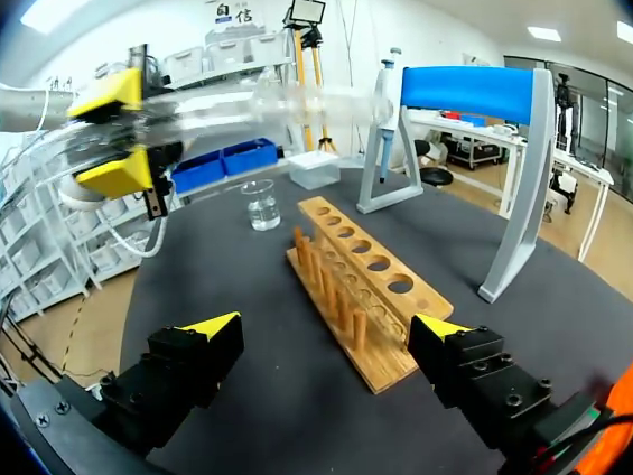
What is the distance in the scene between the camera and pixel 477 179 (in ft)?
7.788

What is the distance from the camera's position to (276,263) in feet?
1.186

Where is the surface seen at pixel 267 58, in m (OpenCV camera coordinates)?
(-0.395, -1.358, 1.400)

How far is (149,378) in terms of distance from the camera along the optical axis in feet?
0.165

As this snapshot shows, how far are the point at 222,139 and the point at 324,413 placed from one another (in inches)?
93.24

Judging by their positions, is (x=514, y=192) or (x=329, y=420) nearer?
(x=329, y=420)

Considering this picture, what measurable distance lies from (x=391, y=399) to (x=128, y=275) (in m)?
2.367

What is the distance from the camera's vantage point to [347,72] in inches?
83.91

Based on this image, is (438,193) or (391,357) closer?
(391,357)

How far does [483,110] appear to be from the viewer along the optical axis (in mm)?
196

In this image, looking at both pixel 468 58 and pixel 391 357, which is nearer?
pixel 391 357

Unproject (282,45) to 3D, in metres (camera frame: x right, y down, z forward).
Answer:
(-0.280, -1.471, 1.362)

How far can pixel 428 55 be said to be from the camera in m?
2.360

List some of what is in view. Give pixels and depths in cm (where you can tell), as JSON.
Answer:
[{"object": "blue-topped stand", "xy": [474, 90], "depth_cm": 19.7}, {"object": "pipette", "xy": [385, 113]}, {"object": "wooden rack", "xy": [357, 285]}, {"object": "glass beaker", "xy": [261, 205]}]

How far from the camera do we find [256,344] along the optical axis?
0.789 ft

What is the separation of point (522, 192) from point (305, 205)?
0.270m

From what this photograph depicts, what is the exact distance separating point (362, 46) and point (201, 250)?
284.7 centimetres

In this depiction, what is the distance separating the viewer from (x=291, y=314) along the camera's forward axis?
27.3 cm
